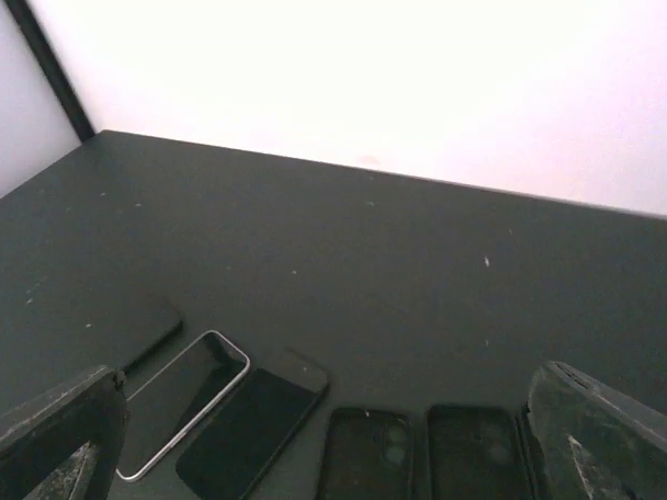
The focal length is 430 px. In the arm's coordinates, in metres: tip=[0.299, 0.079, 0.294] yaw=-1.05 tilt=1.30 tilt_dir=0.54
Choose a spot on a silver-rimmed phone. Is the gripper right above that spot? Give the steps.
Silver-rimmed phone: at (183, 401)
Where the gripper would land: below the picture
Error right in the picture ~ -0.164 m
Error up in the picture ~ 0.150 m
Picture right, in the arm's axes = (cos(yaw), sin(yaw)) = (cos(-1.05), sin(-1.05)) = (0.498, -0.867)
Picture up, in the arm's axes = (-sin(yaw), cos(yaw)) = (0.867, 0.498)
Move = error right * picture right + error up * picture up = -0.164 * (0.498, -0.867) + 0.150 * (0.867, 0.498) = (0.048, 0.217) m
Goal = tip + move = (0.299, 0.079) + (0.048, 0.217) = (0.347, 0.296) m
Length of the move = sqrt(0.048**2 + 0.217**2) = 0.222 m
Lined up (within 0.02 m)? 0.222 >= 0.02, so no
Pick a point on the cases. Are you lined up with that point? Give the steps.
Cases: at (366, 451)
Where the gripper would land: below the picture
Error right in the picture ~ 0.006 m
Error up in the picture ~ 0.103 m
Picture right, in the arm's axes = (cos(yaw), sin(yaw)) = (cos(-1.05), sin(-1.05)) = (0.498, -0.867)
Picture up, in the arm's axes = (-sin(yaw), cos(yaw)) = (0.867, 0.498)
Move = error right * picture right + error up * picture up = 0.006 * (0.498, -0.867) + 0.103 * (0.867, 0.498) = (0.092, 0.046) m
Goal = tip + move = (0.299, 0.079) + (0.092, 0.046) = (0.391, 0.125) m
Length of the move = sqrt(0.092**2 + 0.046**2) = 0.103 m
Lined up (within 0.02 m)? 0.103 >= 0.02, so no
